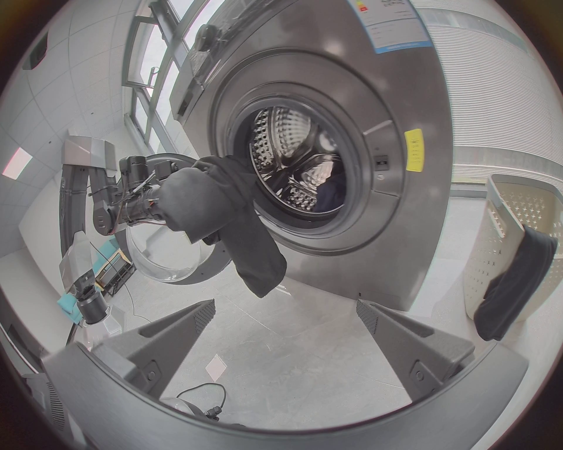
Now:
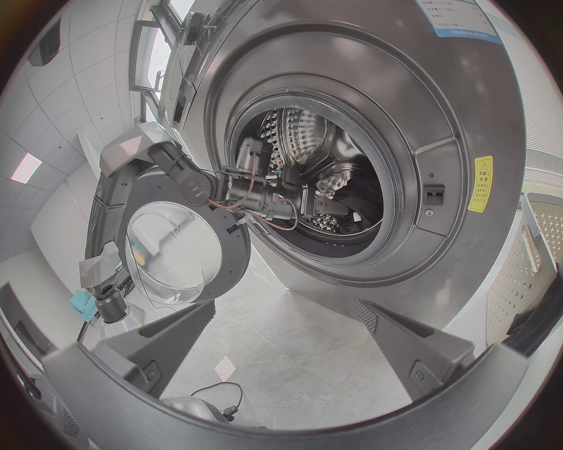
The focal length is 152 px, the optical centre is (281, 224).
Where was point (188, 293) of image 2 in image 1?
[182, 273]
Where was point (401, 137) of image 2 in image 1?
[354, 125]
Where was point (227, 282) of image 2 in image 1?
[220, 262]
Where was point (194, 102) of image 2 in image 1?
[201, 99]
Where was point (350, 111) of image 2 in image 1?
[319, 109]
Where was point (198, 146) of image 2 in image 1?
[199, 136]
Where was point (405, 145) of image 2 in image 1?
[357, 131]
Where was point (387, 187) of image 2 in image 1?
[347, 161]
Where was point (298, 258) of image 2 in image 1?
[285, 235]
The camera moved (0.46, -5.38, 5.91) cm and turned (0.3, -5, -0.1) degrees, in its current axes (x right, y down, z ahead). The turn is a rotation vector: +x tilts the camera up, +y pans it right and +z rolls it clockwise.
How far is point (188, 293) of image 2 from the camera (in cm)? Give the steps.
In image 1: (182, 273)
Lens distortion: too large to triangulate
Depth ≈ 39.9 cm
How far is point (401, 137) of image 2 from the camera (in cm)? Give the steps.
In image 1: (354, 125)
Lens distortion: too large to triangulate
Depth ≈ 10.3 cm
